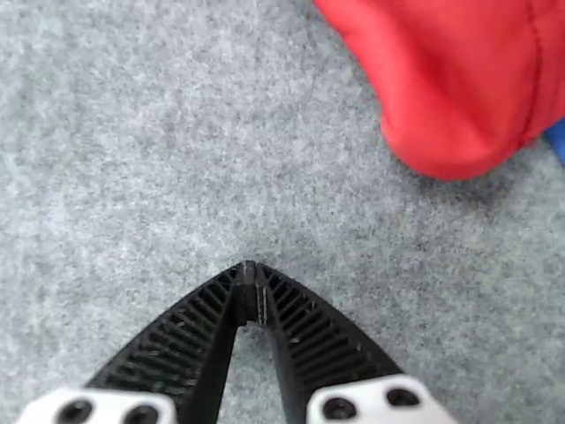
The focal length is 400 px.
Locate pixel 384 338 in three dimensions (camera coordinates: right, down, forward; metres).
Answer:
(0.036, 0.042, 0.128)

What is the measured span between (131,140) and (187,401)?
9.8cm

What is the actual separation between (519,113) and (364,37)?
0.048 metres

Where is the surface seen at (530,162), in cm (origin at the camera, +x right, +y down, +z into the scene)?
(8.0, -1.4, 12.4)

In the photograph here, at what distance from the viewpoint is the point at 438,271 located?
12.6 centimetres

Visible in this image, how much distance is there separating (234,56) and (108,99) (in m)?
0.051

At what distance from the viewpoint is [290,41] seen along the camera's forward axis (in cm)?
13.5

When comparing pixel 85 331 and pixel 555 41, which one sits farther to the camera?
pixel 85 331

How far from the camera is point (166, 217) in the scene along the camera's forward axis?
140 millimetres

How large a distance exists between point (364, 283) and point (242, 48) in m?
0.089

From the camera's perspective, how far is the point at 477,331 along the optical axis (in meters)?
0.124

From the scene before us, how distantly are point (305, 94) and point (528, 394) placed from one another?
0.377 ft

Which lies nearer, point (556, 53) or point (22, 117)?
point (556, 53)

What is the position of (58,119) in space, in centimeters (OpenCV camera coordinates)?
(-8.0, -3.3, 15.2)

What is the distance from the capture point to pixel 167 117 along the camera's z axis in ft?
0.479

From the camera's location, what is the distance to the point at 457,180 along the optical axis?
12.7cm

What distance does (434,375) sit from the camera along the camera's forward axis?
125 mm

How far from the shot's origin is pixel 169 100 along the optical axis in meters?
0.146

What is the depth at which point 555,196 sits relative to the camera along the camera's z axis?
0.123 m

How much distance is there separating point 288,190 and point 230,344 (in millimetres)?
52

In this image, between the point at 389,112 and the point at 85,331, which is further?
the point at 85,331
